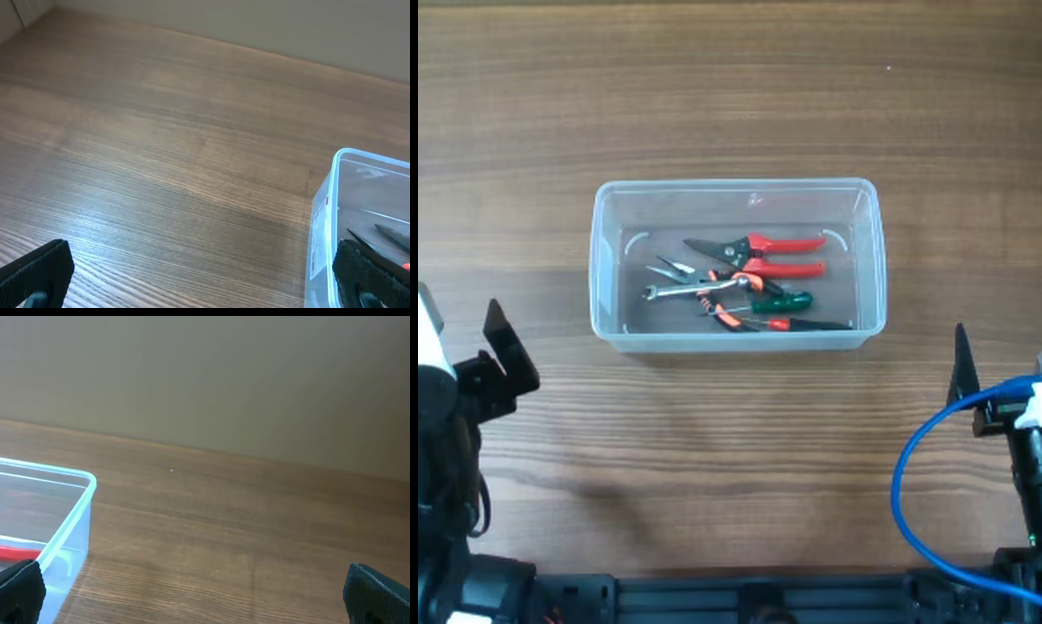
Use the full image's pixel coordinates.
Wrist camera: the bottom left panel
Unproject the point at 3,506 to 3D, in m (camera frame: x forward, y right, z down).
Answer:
(0.330, -0.220, 0.040)

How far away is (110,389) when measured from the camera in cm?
60.0

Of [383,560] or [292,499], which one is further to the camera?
[292,499]

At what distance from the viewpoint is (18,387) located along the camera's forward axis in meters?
0.608

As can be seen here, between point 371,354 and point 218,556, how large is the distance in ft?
1.462

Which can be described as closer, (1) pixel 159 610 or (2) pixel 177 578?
(1) pixel 159 610

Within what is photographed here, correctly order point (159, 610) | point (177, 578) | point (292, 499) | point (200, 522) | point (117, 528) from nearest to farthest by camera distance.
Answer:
point (159, 610)
point (177, 578)
point (117, 528)
point (200, 522)
point (292, 499)

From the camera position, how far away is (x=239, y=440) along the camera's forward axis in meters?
0.635

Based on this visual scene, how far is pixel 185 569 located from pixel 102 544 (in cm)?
10.3

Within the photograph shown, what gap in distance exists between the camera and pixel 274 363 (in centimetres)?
56.3

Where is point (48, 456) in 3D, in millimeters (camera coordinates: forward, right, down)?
(524, -270, -23)

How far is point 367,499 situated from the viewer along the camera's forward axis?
21.97 inches

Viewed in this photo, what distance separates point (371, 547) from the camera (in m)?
0.440

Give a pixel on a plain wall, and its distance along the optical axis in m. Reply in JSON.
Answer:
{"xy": [224, 357], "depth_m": 0.562}

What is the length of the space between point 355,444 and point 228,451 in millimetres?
251

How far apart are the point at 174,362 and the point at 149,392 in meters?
0.076

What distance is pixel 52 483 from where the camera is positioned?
1.021ft

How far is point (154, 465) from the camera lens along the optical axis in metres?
0.552
